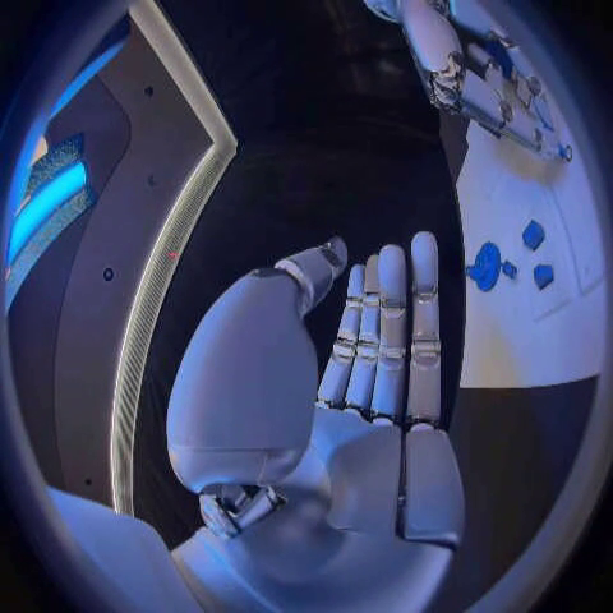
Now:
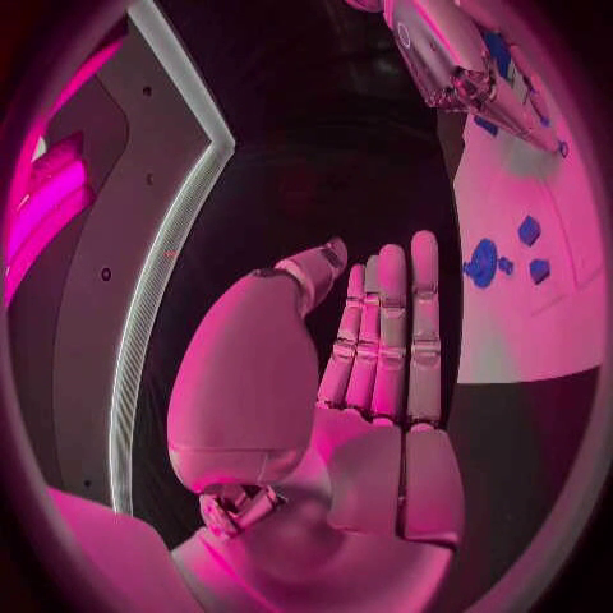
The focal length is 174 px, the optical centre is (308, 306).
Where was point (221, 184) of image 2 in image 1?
[223, 185]
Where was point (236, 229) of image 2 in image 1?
[238, 230]
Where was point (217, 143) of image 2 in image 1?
[219, 144]
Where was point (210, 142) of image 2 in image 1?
[211, 143]
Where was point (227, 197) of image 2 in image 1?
[229, 198]
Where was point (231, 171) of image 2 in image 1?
[233, 172]
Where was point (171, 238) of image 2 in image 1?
[173, 238]
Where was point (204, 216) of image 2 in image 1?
[206, 217]
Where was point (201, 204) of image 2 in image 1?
[202, 205]
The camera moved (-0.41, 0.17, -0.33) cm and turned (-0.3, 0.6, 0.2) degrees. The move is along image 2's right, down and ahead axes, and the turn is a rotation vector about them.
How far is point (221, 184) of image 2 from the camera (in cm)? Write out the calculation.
Same point in image 1: (223, 185)
Lens distortion: too large to triangulate
Depth ≈ 131.2 cm
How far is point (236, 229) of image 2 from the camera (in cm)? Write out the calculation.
Same point in image 1: (238, 230)
Lens distortion: too large to triangulate
Depth ≈ 101.0 cm
